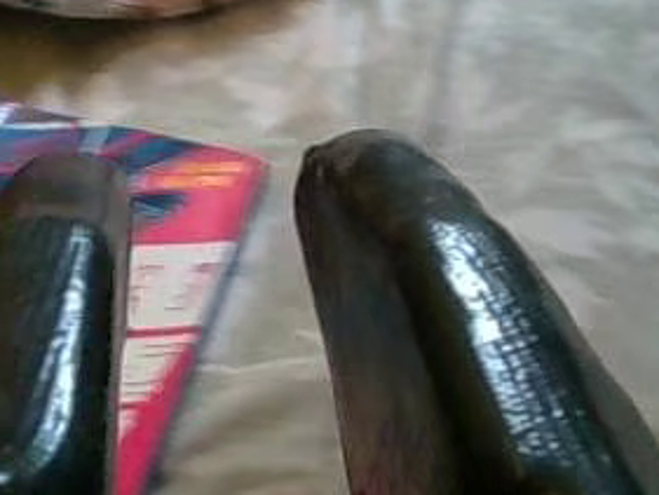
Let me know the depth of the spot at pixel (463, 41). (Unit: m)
0.497 m.
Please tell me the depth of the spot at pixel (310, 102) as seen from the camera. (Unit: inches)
17.5 in.
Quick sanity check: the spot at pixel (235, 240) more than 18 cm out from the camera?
Yes.
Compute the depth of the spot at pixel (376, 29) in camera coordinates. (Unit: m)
0.495 m.
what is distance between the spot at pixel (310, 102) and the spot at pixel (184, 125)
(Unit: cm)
6.2 cm.
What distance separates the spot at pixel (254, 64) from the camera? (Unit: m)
0.461 m.
